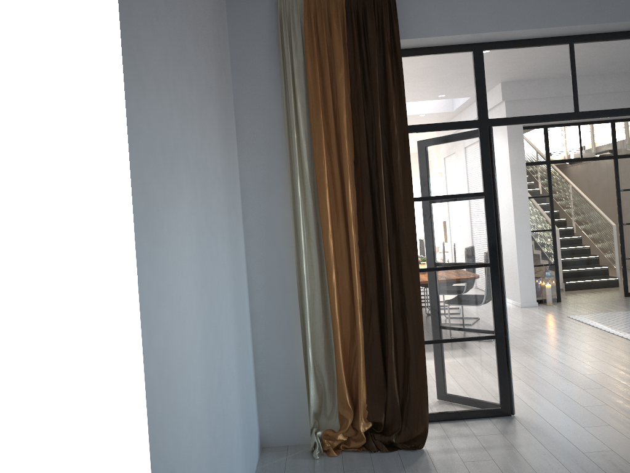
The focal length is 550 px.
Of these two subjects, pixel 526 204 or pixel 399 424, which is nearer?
pixel 399 424

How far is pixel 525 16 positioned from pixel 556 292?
18.6ft

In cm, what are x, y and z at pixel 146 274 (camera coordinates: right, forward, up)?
(-49, 157, -15)

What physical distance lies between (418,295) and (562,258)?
24.2 ft

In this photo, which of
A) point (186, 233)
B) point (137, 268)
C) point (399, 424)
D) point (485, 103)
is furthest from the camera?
point (485, 103)

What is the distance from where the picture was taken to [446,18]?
3727mm

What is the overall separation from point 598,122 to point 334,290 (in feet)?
21.6

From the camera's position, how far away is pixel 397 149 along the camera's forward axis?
3585mm

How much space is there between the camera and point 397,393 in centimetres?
355

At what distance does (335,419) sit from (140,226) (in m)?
2.57

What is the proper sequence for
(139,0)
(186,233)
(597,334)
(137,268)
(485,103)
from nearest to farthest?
(137,268), (139,0), (186,233), (485,103), (597,334)

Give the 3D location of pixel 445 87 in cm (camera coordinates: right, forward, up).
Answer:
(95, 395, 97)

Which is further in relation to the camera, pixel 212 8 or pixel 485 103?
pixel 485 103

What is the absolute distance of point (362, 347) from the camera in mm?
3566

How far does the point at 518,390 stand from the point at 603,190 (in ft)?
30.6

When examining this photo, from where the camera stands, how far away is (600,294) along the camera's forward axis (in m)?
8.68

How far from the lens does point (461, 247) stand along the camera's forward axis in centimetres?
395

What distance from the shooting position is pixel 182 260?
2001 millimetres

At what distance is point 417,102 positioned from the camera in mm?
3948

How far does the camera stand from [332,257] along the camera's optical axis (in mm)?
3606

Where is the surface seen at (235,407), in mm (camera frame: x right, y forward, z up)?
(-417, 2880, -977)

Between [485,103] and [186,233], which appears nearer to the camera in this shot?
[186,233]

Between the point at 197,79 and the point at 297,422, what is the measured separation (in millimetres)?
2396
